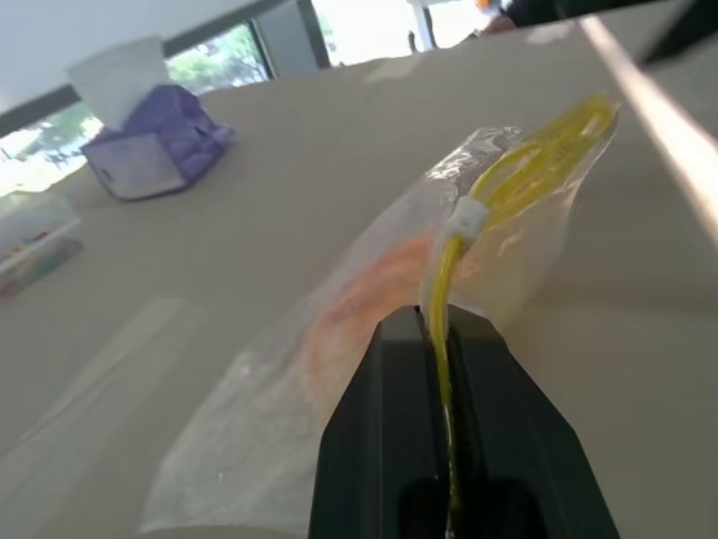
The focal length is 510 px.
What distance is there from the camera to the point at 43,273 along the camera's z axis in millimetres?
424

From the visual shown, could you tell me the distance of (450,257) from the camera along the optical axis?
3.57 inches

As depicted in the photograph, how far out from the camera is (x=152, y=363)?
277 millimetres

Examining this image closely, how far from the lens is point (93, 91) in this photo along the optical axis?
0.453m

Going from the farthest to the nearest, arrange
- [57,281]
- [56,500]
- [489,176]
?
[57,281] → [56,500] → [489,176]

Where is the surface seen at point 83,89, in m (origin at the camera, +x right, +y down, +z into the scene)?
(-0.235, -0.154, 0.444)

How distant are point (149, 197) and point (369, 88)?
0.876ft

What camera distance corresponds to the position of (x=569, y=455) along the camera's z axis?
0.201ft

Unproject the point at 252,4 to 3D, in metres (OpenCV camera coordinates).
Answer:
(-0.230, -0.577, 1.126)

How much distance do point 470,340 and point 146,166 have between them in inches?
18.12

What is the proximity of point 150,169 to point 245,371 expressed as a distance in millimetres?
301

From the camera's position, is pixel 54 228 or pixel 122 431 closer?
pixel 122 431

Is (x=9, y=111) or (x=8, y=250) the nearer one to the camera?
(x=8, y=250)

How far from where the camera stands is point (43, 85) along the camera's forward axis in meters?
0.794

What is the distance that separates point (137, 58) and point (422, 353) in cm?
51.9

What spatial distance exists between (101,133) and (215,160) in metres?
0.102

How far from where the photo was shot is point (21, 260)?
1.345ft

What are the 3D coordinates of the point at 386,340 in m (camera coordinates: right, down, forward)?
(0.004, 0.011, 0.079)

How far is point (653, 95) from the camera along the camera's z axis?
0.362m

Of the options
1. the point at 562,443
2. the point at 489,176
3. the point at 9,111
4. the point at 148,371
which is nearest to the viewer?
the point at 562,443

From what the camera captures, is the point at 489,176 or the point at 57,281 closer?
the point at 489,176

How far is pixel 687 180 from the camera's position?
0.879ft

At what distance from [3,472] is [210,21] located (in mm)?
1000
